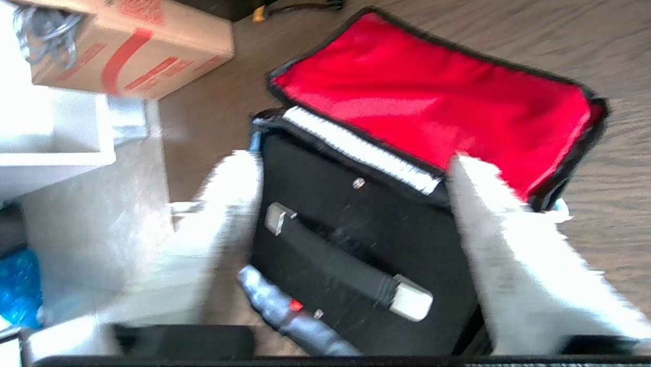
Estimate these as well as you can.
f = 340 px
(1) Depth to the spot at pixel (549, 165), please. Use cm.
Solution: 27 centimeters
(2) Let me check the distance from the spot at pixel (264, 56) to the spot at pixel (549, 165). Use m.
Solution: 0.48 meters
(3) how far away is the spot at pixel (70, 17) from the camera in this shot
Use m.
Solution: 0.47 meters
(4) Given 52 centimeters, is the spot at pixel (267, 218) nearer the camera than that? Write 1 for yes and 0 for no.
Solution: 1
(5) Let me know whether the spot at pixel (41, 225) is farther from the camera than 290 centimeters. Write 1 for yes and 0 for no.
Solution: 0
